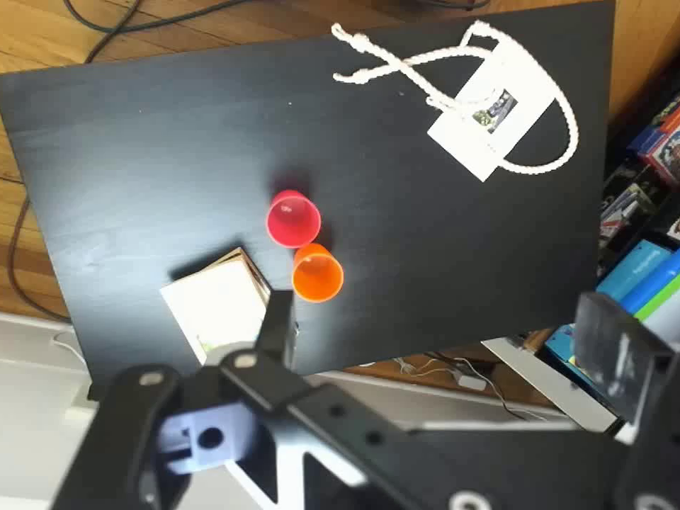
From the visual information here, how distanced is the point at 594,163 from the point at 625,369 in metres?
0.834

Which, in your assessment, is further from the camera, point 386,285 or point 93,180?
point 386,285

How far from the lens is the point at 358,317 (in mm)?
892

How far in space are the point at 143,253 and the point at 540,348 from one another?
782 mm

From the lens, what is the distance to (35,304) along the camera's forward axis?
149.9 centimetres

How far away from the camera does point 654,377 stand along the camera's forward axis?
0.120 m

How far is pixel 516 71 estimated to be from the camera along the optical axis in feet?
2.613

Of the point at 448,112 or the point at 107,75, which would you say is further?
the point at 448,112

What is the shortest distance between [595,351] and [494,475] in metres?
0.079

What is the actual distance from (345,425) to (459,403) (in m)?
1.717

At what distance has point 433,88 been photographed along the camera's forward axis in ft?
2.569

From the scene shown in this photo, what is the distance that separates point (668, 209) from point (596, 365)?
1.048 metres

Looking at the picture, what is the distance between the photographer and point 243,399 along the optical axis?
0.106 m

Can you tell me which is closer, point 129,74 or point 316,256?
point 129,74

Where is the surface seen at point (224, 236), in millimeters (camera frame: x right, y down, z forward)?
(-181, -28, 811)

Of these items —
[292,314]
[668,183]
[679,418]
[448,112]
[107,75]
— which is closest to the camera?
[679,418]

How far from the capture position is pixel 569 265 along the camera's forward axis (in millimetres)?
924

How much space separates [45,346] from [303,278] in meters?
0.942

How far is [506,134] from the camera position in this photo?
0.827m

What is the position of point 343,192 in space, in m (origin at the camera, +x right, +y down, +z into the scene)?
(0.006, -0.098, 0.816)

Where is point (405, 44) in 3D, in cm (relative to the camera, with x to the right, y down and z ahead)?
(9.5, -30.7, 76.1)

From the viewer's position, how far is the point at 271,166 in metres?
0.787

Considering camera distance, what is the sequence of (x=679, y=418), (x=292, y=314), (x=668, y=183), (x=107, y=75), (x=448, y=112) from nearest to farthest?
1. (x=679, y=418)
2. (x=292, y=314)
3. (x=107, y=75)
4. (x=448, y=112)
5. (x=668, y=183)
